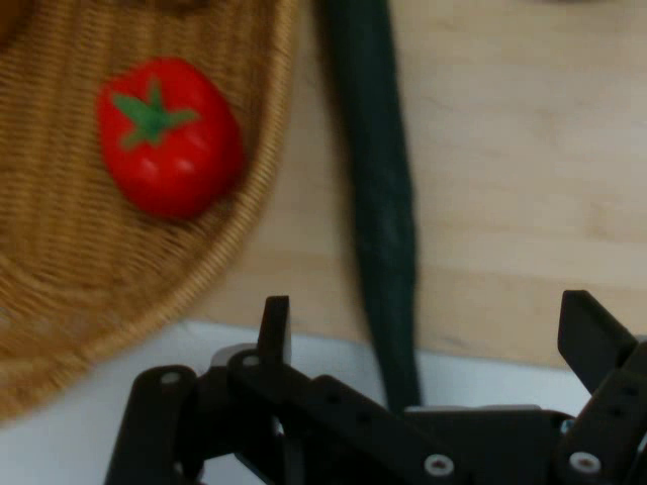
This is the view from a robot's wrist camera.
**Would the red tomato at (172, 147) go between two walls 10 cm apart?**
Yes.

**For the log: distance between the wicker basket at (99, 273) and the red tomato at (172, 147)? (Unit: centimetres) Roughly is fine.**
10

